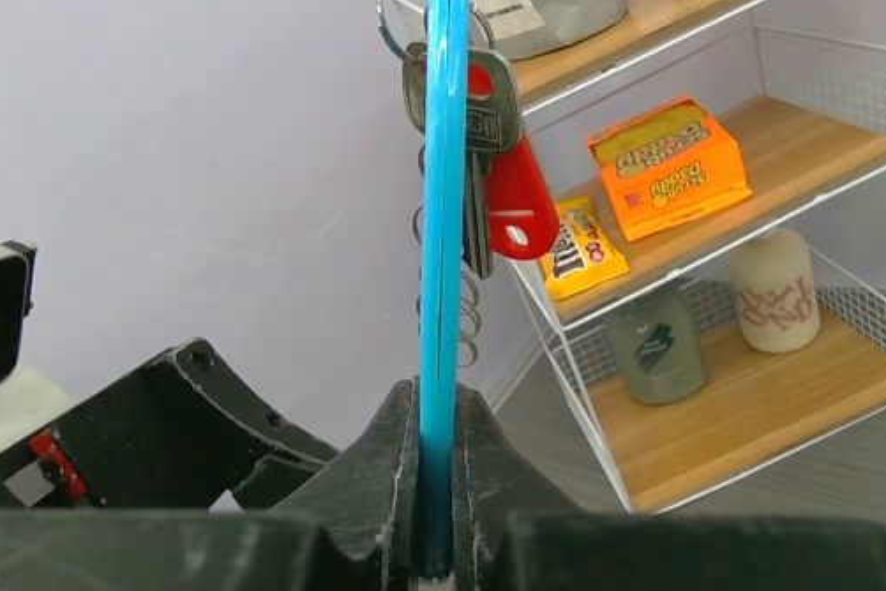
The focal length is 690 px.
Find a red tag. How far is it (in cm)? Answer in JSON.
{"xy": [519, 209], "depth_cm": 14.3}
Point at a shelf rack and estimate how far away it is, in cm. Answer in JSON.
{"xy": [765, 404], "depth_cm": 67.5}
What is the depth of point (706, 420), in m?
0.689
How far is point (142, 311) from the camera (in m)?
0.608
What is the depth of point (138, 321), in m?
0.606
